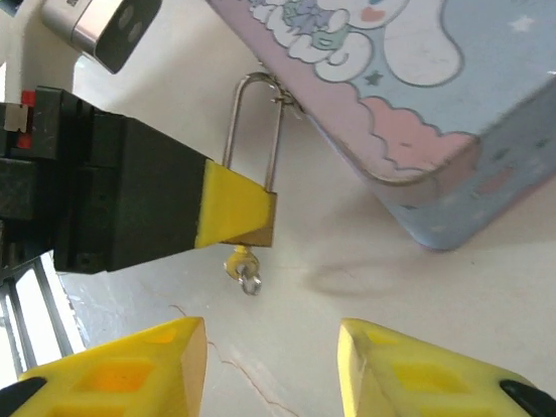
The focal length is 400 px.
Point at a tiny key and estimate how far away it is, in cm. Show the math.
Location: (243, 268)
Edges: (231, 253), (260, 286)
Span in pixels = √((260 - 231)² + (286 - 253)²) = 44 px
Physical span ≈ 2.2 cm
Depth = focal length × physical span / span in pixels = 400 × 2.2 / 44 = 20.0 cm
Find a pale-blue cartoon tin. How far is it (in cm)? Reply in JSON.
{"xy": [400, 75], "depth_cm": 12.3}
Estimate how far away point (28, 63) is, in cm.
14.3
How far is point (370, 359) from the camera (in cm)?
7.0
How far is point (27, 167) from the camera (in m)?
0.123
